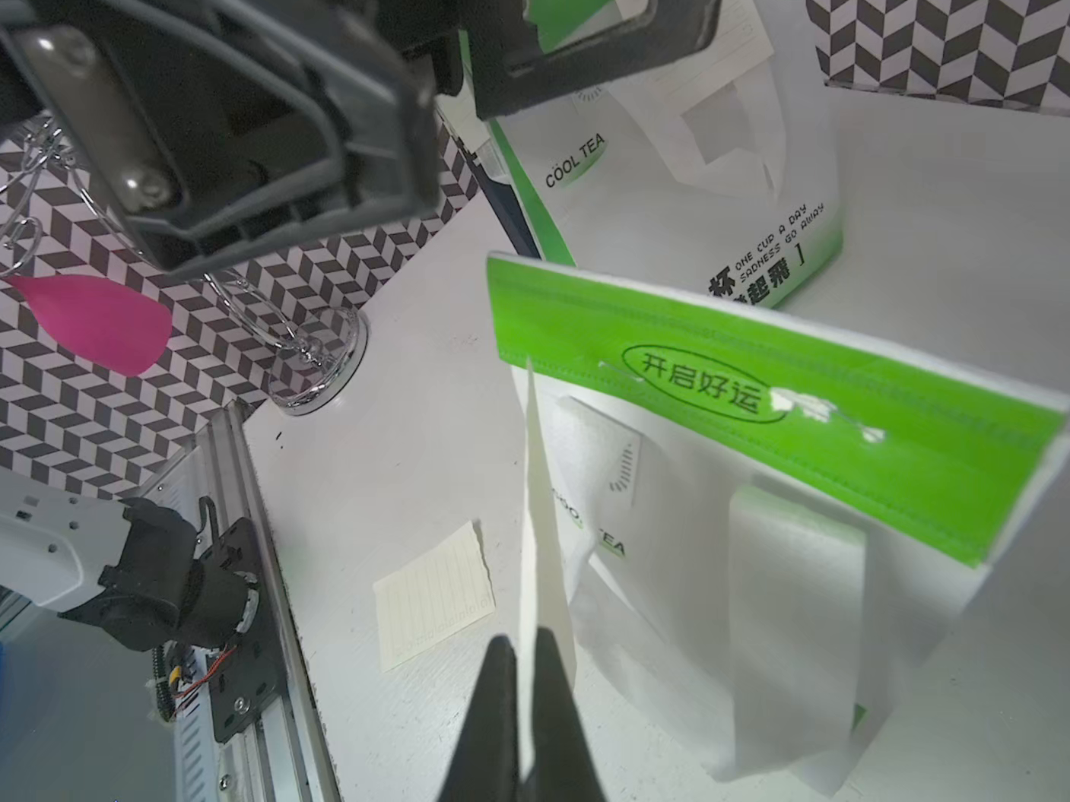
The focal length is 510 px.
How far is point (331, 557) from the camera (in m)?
0.46
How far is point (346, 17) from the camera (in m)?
0.07
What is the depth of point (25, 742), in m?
0.53
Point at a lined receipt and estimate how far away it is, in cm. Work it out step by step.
Location: (432, 597)
Endpoints: (378, 624), (484, 565)
Size in pixels = √((484 − 378)² + (624 − 565)²) = 121 px
Actual size ≈ 9.8 cm
Depth = focal length × actual size ÷ size in pixels = 510 × 9.8 ÷ 121 = 41.3 cm
